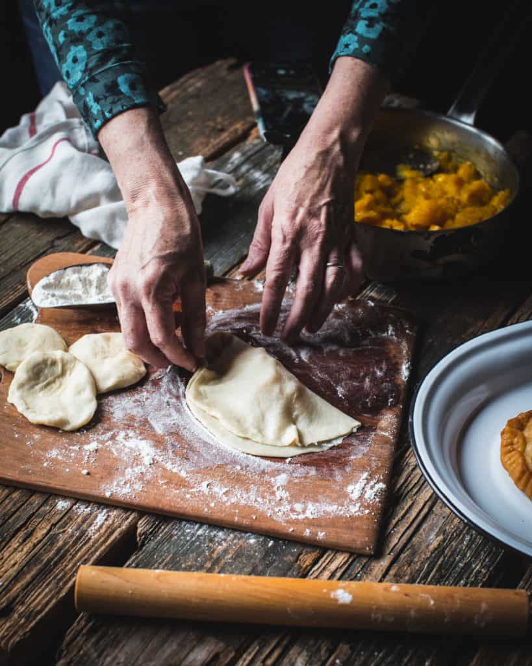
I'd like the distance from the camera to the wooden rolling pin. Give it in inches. 30.0
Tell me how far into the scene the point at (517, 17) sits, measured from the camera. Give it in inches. 43.3
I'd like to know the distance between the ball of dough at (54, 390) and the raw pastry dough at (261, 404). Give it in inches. 8.3
